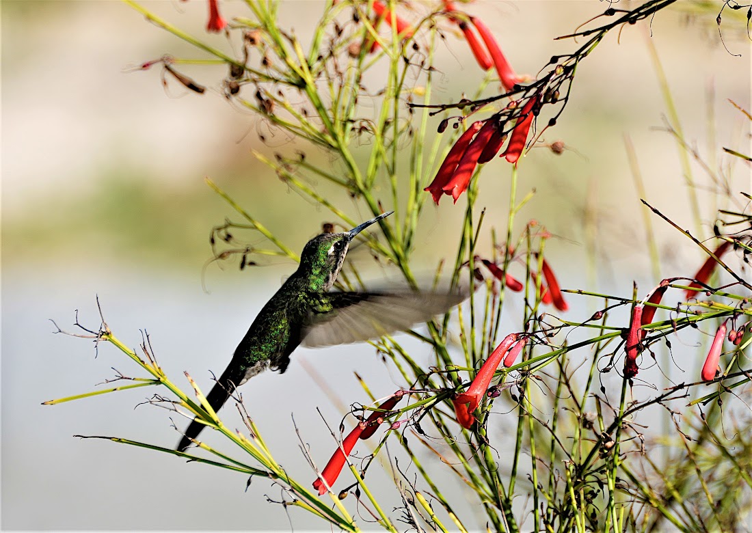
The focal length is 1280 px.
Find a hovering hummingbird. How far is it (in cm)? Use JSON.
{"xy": [317, 317], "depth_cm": 43.2}
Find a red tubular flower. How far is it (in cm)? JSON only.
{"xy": [480, 383], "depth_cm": 33.3}
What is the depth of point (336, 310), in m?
0.42
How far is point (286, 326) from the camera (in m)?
0.45
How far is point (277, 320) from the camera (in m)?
0.45
